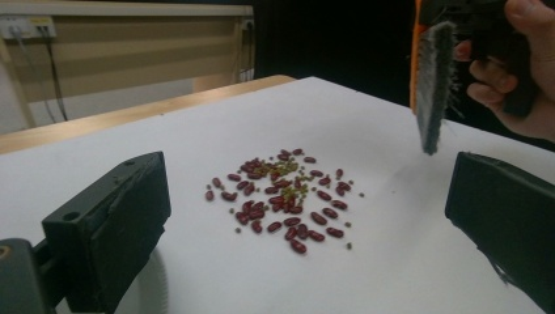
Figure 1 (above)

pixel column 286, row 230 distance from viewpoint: 26 cm.
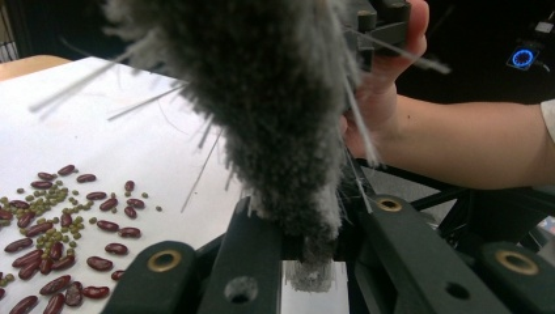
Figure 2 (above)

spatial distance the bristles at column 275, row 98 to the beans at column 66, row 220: 26 cm.
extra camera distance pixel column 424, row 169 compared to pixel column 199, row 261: 21 cm.
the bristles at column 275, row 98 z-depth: 5 cm.
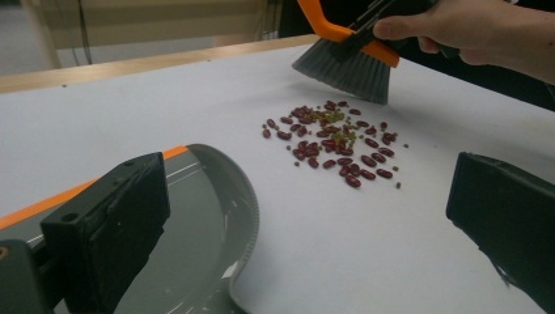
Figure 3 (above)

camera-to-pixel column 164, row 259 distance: 18 cm.
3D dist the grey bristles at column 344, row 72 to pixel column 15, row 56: 219 cm.
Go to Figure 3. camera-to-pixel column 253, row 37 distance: 179 cm.
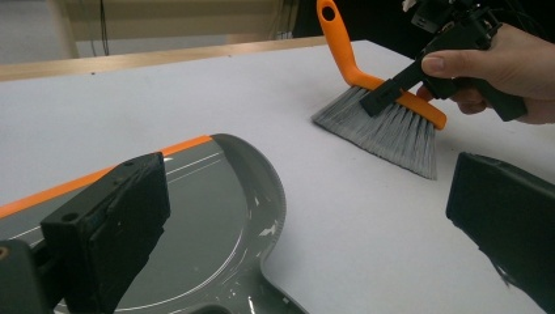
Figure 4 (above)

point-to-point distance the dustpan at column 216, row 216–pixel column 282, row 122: 16 cm.
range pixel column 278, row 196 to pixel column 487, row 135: 35 cm.
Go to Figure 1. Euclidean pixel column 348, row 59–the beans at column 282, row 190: 89 cm.
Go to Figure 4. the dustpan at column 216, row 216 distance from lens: 21 cm.
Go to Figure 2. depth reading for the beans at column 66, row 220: 23 cm.
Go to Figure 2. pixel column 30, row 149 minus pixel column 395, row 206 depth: 22 cm.
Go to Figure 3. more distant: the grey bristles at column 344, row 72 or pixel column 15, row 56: Pixel column 15, row 56.
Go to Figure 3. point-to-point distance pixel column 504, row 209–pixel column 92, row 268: 10 cm.
